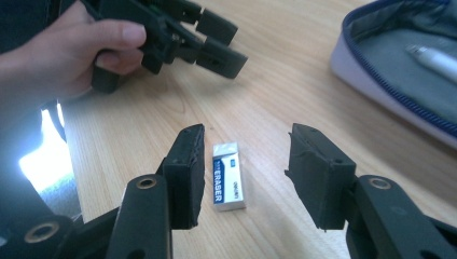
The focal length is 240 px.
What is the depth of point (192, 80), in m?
0.23
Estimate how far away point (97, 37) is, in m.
0.17
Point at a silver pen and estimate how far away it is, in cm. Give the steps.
Location: (430, 57)
Opposite edges: (430, 69), (440, 50)
Apparent size = sqrt((440 - 430)**2 + (69 - 50)**2) = 21 px
Real size ~ 1.5 cm
Depth = focal length * real size / apparent size = 240 * 1.5 / 21 = 17.1 cm
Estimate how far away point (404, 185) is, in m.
0.13
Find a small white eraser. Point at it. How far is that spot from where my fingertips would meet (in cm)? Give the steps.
Where the fingertips would meet: pixel (246, 142), depth ~ 11.2 cm
Small white eraser: pixel (229, 175), depth ~ 14.5 cm
Ahead = object depth - fingertip depth = 14.5 - 11.2 = 3.3 cm
Right of the fingertips ~ -0.8 cm
Down from the fingertips ~ 2.2 cm
Straight-line distance = sqrt(ahead**2 + right**2 + down**2) = sqrt(3.3**2 + (-0.8)**2 + 2.2**2) = 4.0 cm
